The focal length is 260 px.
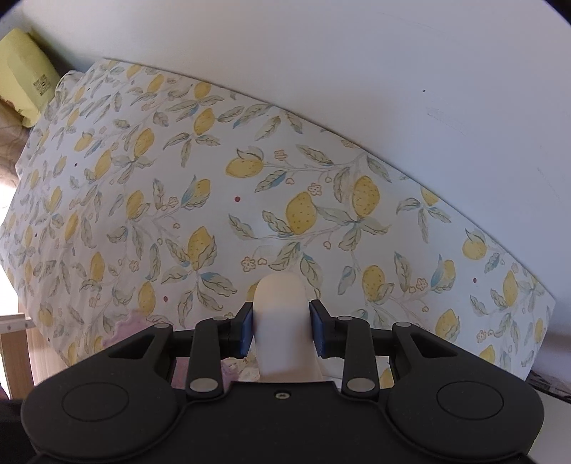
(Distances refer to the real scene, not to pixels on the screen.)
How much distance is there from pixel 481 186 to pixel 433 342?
0.748ft

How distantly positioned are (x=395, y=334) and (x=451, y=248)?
0.798 feet

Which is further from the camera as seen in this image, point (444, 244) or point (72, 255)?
point (72, 255)

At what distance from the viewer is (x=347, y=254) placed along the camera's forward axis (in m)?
0.276

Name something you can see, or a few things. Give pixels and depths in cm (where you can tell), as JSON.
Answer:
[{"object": "white wall", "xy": [356, 71], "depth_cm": 18.6}, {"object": "yellow box", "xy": [25, 86]}, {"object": "lemon-print cloth", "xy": [214, 200], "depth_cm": 29.2}]

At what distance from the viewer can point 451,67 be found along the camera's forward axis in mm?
124

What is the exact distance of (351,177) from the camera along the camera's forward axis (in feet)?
0.927

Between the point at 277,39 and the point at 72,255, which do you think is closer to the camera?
the point at 277,39

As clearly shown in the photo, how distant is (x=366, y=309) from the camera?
0.268 meters

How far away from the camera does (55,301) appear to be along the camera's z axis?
29.5 centimetres

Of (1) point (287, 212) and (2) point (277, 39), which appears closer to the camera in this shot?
(2) point (277, 39)

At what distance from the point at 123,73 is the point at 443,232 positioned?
563mm

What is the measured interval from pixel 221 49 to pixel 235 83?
0.063 metres

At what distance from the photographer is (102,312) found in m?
0.288

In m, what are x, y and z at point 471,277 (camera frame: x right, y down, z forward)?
(0.227, 0.032, 0.259)

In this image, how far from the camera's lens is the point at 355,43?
0.156 meters

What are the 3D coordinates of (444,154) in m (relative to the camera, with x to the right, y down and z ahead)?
(0.159, -0.094, 0.211)

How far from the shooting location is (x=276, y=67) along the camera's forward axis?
0.233 metres
